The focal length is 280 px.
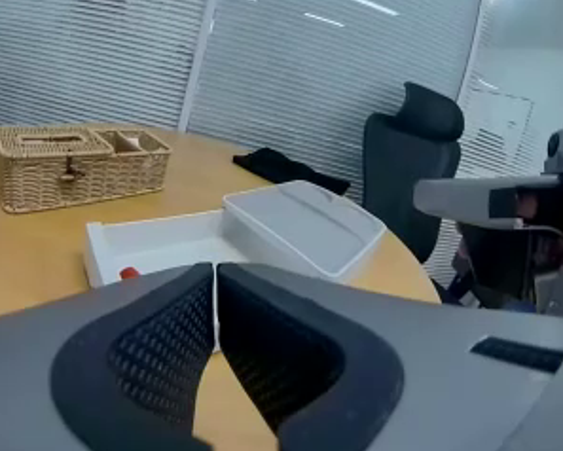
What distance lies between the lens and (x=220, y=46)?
80.5cm

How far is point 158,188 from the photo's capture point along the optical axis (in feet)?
1.709

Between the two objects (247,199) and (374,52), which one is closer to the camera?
(247,199)

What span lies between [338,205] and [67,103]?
0.979 meters

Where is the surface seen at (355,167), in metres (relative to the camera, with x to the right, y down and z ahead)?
(0.298, -0.218, 1.148)

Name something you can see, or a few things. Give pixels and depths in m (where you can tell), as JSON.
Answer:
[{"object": "box wall", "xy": [160, 247], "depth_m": 0.377}, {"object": "bottle", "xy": [127, 273]}]

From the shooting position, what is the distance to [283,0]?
0.767 meters

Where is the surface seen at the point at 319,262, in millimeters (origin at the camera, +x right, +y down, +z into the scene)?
(49, 48, 395)

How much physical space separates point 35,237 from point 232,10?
2.889 feet

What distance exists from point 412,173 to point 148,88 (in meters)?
1.003

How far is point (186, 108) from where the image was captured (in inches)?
34.79

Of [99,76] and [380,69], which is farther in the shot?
[380,69]

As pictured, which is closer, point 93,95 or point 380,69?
point 93,95

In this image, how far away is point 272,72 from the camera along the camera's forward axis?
2.918 feet

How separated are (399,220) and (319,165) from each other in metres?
0.357

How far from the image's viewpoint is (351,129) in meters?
1.062

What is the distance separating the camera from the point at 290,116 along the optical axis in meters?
0.985

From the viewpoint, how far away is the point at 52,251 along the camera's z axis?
0.980 feet
